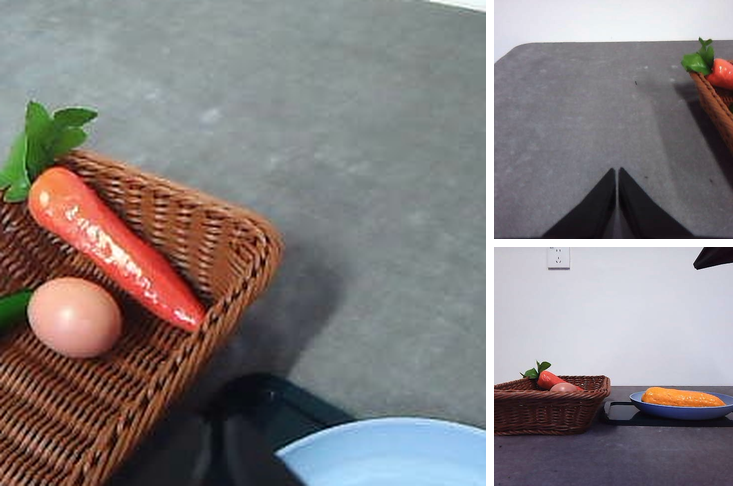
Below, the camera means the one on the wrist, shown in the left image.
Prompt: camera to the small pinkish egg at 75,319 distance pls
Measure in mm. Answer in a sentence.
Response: From where the picture was taken, the small pinkish egg at 75,319 is about 438 millimeters away.

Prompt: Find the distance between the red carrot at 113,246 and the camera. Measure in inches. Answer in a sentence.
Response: From where the picture was taken, the red carrot at 113,246 is about 18.3 inches away.

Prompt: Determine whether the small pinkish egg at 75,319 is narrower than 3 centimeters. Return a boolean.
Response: false

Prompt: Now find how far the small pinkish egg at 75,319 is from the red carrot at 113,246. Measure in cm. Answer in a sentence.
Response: The red carrot at 113,246 and the small pinkish egg at 75,319 sit about 5.1 centimeters from each other.

